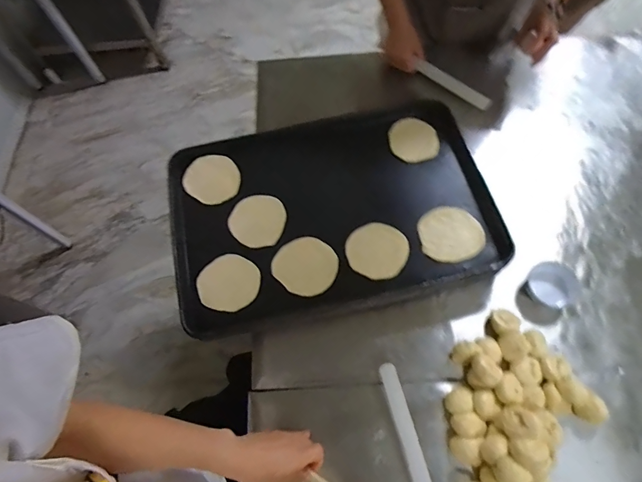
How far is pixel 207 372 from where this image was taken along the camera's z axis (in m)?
1.31

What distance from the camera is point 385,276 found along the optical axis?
0.70m

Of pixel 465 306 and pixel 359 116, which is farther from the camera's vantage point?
pixel 359 116

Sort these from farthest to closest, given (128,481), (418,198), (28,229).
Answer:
(28,229) → (418,198) → (128,481)

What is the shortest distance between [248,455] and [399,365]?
11.53 inches

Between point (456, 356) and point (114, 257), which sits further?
point (114, 257)

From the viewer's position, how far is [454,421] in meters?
0.62

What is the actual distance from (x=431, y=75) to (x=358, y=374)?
0.70 meters

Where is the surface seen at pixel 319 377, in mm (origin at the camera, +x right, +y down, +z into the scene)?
(-3, 240, 678)

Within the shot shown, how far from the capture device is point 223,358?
1.33m

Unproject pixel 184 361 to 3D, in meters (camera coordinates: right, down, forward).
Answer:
(-0.476, 0.422, 1.340)

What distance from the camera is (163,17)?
206.6 cm

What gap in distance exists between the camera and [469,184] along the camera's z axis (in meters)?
0.79

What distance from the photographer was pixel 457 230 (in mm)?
722

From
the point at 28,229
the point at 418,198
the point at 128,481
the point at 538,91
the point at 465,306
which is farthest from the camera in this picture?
the point at 28,229

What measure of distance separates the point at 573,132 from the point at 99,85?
192.7cm

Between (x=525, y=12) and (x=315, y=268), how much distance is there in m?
0.74

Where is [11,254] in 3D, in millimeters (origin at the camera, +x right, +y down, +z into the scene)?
(-1224, 54, 1533)

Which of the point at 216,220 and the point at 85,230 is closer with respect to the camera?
the point at 216,220

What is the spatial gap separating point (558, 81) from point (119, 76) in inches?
73.27

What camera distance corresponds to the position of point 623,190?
813mm

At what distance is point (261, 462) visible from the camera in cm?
51.1

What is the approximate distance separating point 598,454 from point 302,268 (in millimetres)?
555
